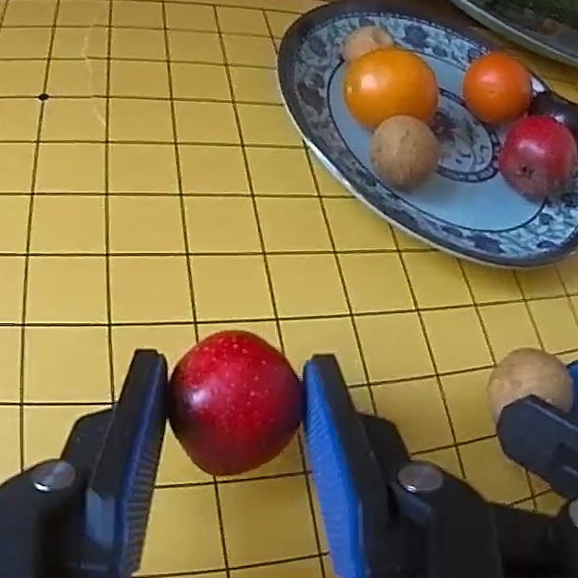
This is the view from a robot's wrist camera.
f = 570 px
Q: Which way, right or left in the camera's view, would the red apple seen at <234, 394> move if kicked on the side turned toward the brown round fruit seen at <404, 147>? Return JSON.
A: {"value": "left"}
Q: Reading the scene right to left like a line of text, which comes first, the brown round fruit seen at <404, 147> or the red apple? Return JSON.
A: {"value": "the brown round fruit"}
Q: Using a depth slice that isolates whichever of the brown round fruit seen at <404, 147> and the red apple is nearer, would the slice exclude the red apple? Return JSON.
A: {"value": "no"}
Q: Suppose the red apple and the brown round fruit seen at <404, 147> traded spots. Would the red apple then be nearer the camera than the brown round fruit seen at <404, 147>? Return JSON.
A: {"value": "no"}
